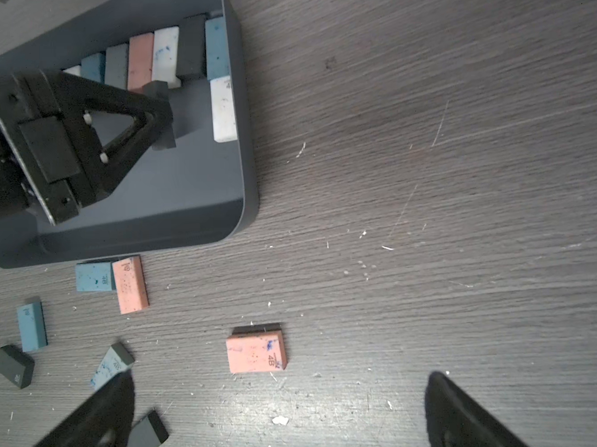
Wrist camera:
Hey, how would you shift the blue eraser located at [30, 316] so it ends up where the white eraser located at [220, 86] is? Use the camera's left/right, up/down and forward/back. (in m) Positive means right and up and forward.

(+0.219, +0.195, -0.080)

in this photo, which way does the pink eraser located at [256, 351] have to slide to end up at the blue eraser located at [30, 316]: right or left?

left

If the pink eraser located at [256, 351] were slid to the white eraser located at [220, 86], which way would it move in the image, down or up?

up

